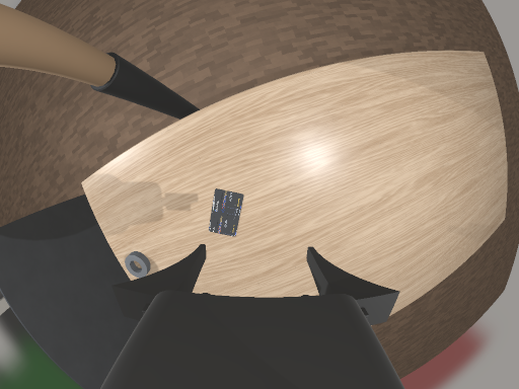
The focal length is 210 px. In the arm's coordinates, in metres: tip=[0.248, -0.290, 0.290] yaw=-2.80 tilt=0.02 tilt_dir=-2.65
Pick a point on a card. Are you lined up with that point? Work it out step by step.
Card: pixel (225, 212)
Spot straight below the gripper: (255, 186)
Gap right in the image: about -0.054 m
Gap up in the image: about -0.049 m
Image right, in the arm's axes = (cos(yaw), sin(yaw)) = (cos(-2.80), sin(-2.80)) = (-0.942, -0.335)
Image up, in the arm's axes = (-sin(yaw), cos(yaw)) = (0.335, -0.942)
Move = gap right * image right + gap up * image up = -0.054 * (-0.942, -0.335) + (-0.049) * (0.335, -0.942) = (0.034, 0.064) m
New position = tip + move = (0.248, -0.290) + (0.034, 0.064) = (0.282, -0.226) m
Length of the move = sqrt(0.034^2 + 0.064^2) = 0.072 m
Lined up (within 0.02 m)? 0.072 >= 0.02, so no
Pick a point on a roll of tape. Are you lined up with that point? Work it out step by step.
Roll of tape: pixel (135, 268)
Spot straight below the gripper: (255, 186)
Gap right in the image: about -0.274 m
Gap up in the image: about -0.191 m
Image right, in the arm's axes = (cos(yaw), sin(yaw)) = (cos(-2.80), sin(-2.80)) = (-0.942, -0.335)
Image up, in the arm's axes = (-sin(yaw), cos(yaw)) = (0.335, -0.942)
Move = gap right * image right + gap up * image up = -0.274 * (-0.942, -0.335) + (-0.191) * (0.335, -0.942) = (0.194, 0.272) m
New position = tip + move = (0.248, -0.290) + (0.194, 0.272) = (0.442, -0.018) m
Length of the move = sqrt(0.194^2 + 0.272^2) = 0.334 m
Lined up (within 0.02 m)? 0.334 >= 0.02, so no
